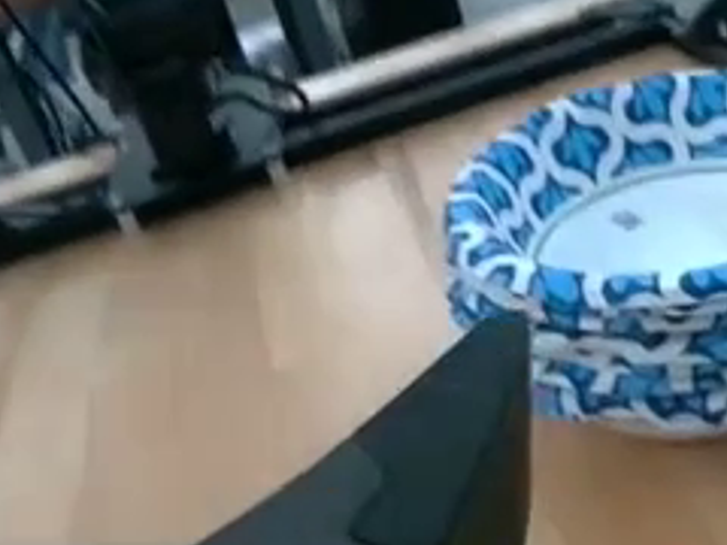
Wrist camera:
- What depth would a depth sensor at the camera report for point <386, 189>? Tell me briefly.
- Maybe 66.4 centimetres.
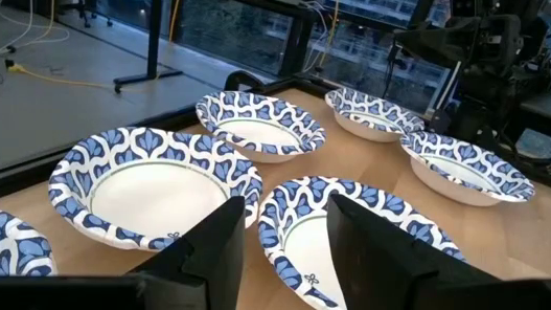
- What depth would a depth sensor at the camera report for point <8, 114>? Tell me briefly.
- Maybe 179.4 centimetres.
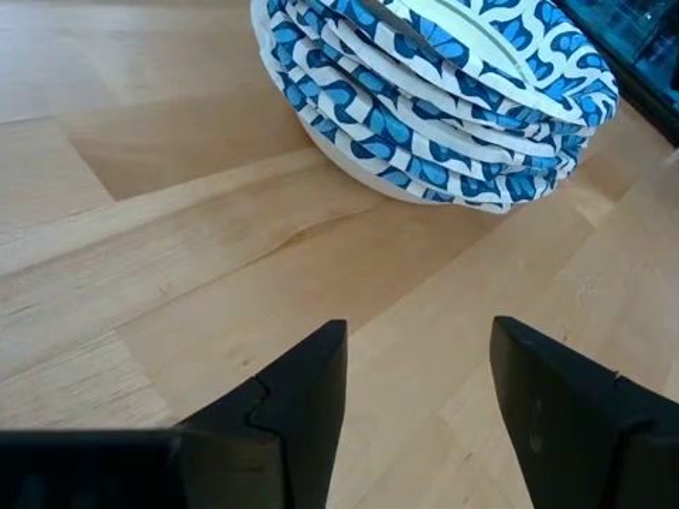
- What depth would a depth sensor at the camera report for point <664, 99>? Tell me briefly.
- Maybe 59.4 centimetres.
